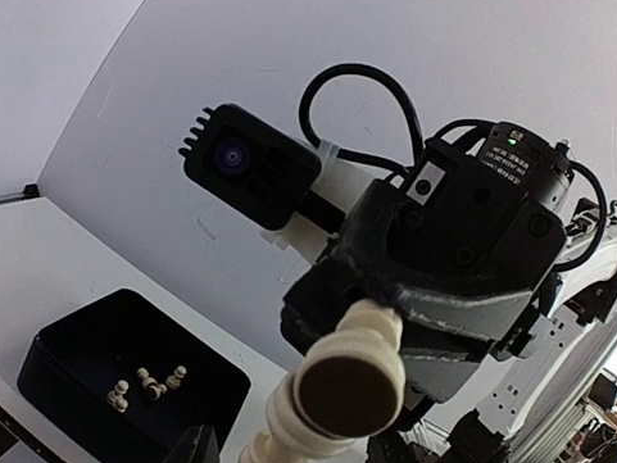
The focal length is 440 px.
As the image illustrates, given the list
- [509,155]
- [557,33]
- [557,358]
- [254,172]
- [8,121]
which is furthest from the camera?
[557,33]

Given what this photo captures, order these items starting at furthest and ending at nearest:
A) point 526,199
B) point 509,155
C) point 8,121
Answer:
point 8,121 → point 509,155 → point 526,199

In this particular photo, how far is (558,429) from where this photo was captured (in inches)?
97.14

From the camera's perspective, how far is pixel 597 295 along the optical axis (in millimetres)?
411

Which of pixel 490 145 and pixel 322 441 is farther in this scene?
pixel 490 145

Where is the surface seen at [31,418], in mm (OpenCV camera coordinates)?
(-226, 156, 287)

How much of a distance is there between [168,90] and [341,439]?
2.204ft

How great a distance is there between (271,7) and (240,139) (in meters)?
0.544

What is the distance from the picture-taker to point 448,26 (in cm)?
61.5

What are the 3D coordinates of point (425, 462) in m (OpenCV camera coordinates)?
(0.186, 0.363, 0.608)

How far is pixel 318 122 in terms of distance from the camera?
64.6 cm

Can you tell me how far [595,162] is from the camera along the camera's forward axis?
649mm

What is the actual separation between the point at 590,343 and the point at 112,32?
1024 millimetres

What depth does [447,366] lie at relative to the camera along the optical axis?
0.115 metres

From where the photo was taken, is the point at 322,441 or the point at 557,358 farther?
the point at 557,358

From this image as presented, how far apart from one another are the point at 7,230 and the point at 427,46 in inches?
26.22

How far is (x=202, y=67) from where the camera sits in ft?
2.080

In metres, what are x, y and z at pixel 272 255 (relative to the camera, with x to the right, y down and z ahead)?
(-0.056, 0.038, 0.681)

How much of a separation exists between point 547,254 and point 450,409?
708mm

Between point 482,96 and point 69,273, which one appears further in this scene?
point 482,96

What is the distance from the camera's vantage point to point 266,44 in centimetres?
62.7

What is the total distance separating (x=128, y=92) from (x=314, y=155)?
22.92 inches

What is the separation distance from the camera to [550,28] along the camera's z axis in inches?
24.02
